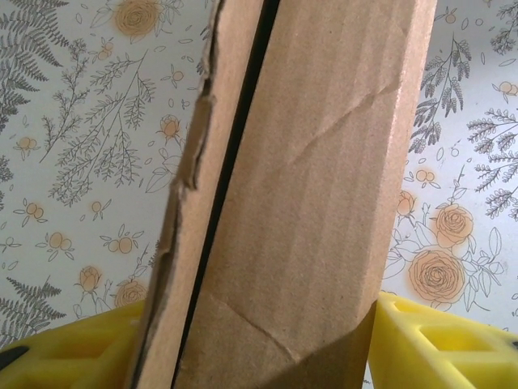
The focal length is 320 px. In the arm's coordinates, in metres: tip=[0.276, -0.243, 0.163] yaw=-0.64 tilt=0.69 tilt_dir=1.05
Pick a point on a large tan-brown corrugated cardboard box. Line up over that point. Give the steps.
Large tan-brown corrugated cardboard box: pixel (283, 320)
Where the gripper would land: (267, 310)
Gap right in the picture ≈ 0.005 m
Gap up in the picture ≈ 0.000 m
Picture right, in the arm's axes = (cos(yaw), sin(yaw)) = (cos(-0.64), sin(-0.64)) = (0.802, -0.597)
Picture up, in the arm's axes = (-sin(yaw), cos(yaw)) = (0.597, 0.802)
Move = gap right × picture right + gap up × picture up = 0.005 × (0.802, -0.597) + 0.000 × (0.597, 0.802) = (0.004, -0.003) m
Target = tip + move = (0.276, -0.243) + (0.004, -0.003) = (0.280, -0.246) m
Length of the move = √(0.004² + (-0.003)²) = 0.005 m
Already lined up (within 0.02 m)? 0.005 < 0.02, so yes
